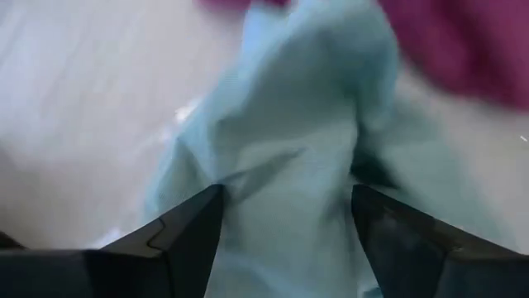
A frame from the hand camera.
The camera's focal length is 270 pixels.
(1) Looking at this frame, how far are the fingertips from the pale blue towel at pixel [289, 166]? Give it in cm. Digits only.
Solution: 1.4
